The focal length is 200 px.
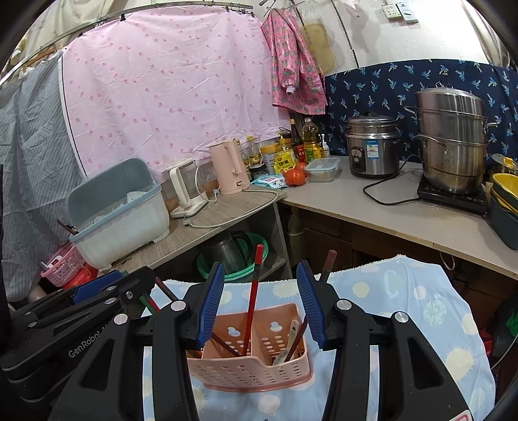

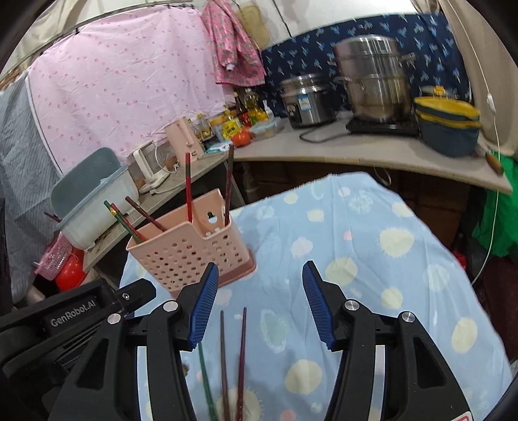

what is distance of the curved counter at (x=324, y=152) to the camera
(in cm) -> 61.0 cm
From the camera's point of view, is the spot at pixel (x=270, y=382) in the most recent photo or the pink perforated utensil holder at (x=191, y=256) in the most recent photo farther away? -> the pink perforated utensil holder at (x=191, y=256) in the most recent photo
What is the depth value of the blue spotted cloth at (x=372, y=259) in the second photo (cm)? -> 27.5 cm
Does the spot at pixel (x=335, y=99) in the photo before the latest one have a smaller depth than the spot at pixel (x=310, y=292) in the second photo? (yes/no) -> no
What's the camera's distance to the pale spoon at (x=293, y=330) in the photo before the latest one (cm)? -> 23.3 cm
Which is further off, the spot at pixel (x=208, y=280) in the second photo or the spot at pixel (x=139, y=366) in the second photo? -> the spot at pixel (x=139, y=366) in the second photo
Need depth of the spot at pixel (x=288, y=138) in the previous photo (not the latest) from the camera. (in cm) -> 113.9 cm
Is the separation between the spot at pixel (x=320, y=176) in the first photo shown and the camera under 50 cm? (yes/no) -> no
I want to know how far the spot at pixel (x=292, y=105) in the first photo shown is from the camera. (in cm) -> 103.7 cm
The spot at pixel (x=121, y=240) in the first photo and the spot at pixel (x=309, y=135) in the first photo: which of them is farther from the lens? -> the spot at pixel (x=309, y=135) in the first photo
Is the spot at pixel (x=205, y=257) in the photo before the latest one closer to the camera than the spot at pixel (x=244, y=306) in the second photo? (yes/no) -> no
